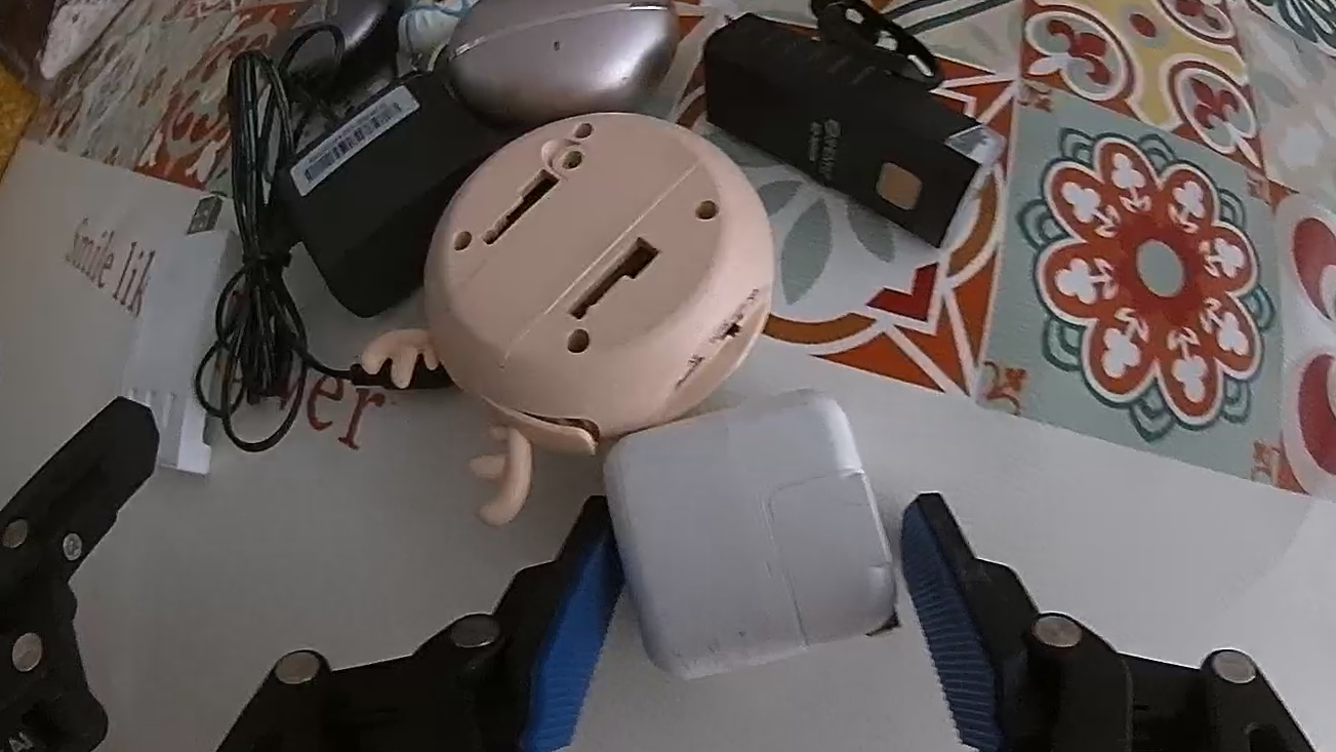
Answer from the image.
Using the wrist camera's axes, express the position of the white cube-shaped power adapter at pixel (752, 541) relative to the peach round toy at pixel (598, 268) as left/right, up/down and forward/back distances. Answer in millimetres.

28mm right, 46mm down and 11mm back

Check this for me: is the white cube-shaped power adapter narrower than 19mm? (yes/no)

no

